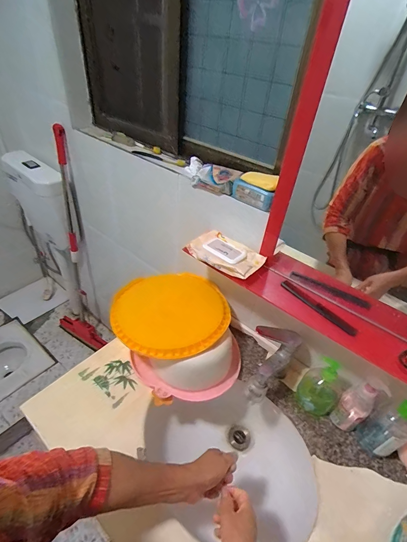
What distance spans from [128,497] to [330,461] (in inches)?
16.83

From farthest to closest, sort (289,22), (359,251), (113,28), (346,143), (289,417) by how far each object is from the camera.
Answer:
(346,143), (359,251), (113,28), (289,417), (289,22)

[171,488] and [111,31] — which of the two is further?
[111,31]

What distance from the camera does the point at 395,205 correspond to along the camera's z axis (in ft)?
3.128

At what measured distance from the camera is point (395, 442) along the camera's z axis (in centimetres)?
56.1

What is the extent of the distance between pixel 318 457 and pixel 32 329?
5.425 ft

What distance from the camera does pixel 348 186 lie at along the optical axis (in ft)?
3.322

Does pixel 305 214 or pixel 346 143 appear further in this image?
pixel 305 214

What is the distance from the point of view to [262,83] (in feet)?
1.982

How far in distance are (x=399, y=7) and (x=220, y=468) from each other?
214.8 centimetres

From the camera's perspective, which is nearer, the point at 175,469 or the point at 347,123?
the point at 175,469

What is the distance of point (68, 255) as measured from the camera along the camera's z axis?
1.362 meters

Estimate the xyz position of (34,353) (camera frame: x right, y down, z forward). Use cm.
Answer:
(-94.3, 46.3, 158.4)

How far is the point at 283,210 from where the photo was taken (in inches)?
22.99

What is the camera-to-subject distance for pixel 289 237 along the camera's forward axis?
233.4 cm

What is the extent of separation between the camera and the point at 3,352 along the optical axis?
1568 millimetres

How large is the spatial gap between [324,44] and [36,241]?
179.5cm

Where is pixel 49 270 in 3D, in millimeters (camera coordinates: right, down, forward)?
(-1038, -5, 1912)

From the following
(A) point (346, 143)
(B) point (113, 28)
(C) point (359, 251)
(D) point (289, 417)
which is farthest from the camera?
(A) point (346, 143)

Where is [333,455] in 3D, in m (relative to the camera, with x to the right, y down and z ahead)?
(0.282, 0.399, 0.612)

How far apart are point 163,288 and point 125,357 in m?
0.213

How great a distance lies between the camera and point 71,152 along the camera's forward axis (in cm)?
106.0

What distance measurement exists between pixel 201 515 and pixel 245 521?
0.860 ft
